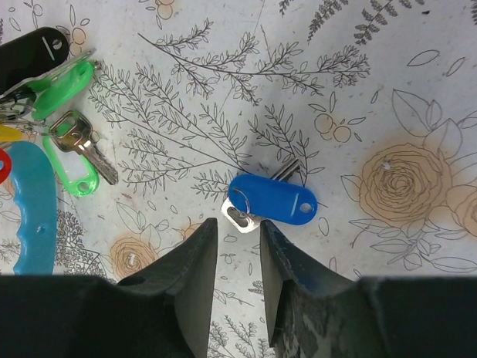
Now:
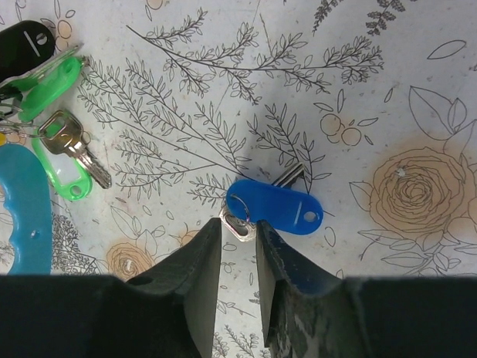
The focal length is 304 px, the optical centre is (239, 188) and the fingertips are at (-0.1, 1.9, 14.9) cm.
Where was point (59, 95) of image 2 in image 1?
[72, 96]
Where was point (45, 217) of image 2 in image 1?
[50, 213]
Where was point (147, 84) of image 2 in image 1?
[156, 86]
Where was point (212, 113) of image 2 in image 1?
[216, 113]
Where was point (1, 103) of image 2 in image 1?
[17, 102]
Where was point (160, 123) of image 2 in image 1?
[167, 122]
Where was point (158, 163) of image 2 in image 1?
[164, 160]
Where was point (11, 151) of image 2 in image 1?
[22, 148]
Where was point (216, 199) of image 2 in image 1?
[218, 193]
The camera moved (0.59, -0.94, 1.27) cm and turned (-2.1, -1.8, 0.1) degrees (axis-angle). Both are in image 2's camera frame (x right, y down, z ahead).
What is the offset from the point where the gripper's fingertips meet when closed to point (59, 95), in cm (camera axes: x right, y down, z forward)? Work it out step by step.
Match in image 1: (72, 96)
Lens distortion: small
Without the rotation = (72, 96) rotated by (2.1, 1.8, -0.1) degrees = (82, 86)
Parallax in x = 82 − 59 = 23 px
Pixels from centre = 82 − 239 = -157 px
Depth = (focal length × move right − pixels from centre × move ahead) ÷ parallax = (304 × 0.59 − (-157) × 1.27) ÷ 23 = (179.36 − (-199.39)) ÷ 23 = 378.75 ÷ 23 = 16.5 cm
Right of the camera ≈ -10.0 cm
Down from the camera ≈ -5.1 cm
Offset = (right, down, depth) − fingertips = (-10.0, -5.1, 16.5) − (-0.1, 1.9, 14.9) = (-9.9, -7.0, 1.6) cm
Would the fingertips close on that exact spot? no
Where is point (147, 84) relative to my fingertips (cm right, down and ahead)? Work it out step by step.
Match in image 1: (156, 86)
Lens distortion: small
Without the rotation = (156, 86) rotated by (2.1, 1.8, -0.1) degrees = (165, 74)
Parallax in x = 165 − 147 = 18 px
Pixels from centre = 165 − 239 = -74 px
Depth = (focal length × move right − pixels from centre × move ahead) ÷ parallax = (304 × 0.59 − (-74) × 1.27) ÷ 18 = (179.36 − (-93.98)) ÷ 18 = 273.34 ÷ 18 = 15.2 cm
Right of the camera = (x − centre x) × depth ÷ focal length = (147 − 239) × 15.2 ÷ 304 = -4.6 cm
Down from the camera = (y − centre y) × depth ÷ focal length = (84 − 188) × 15.2 ÷ 304 = -5.2 cm
Offset = (right, down, depth) − fingertips = (-4.6, -5.2, 15.2) − (-0.1, 1.9, 14.9) = (-4.5, -7.1, 0.3) cm
Would the fingertips close on that exact spot? no
